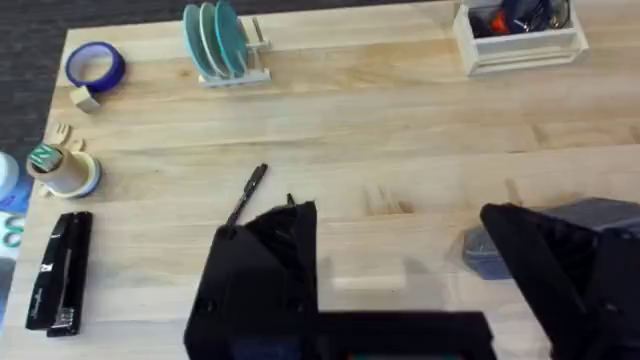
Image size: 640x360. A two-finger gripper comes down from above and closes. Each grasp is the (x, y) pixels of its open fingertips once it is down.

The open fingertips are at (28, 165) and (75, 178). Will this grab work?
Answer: Yes

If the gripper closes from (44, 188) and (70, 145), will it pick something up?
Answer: Yes

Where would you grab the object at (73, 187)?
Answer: [[42, 193], [71, 140]]

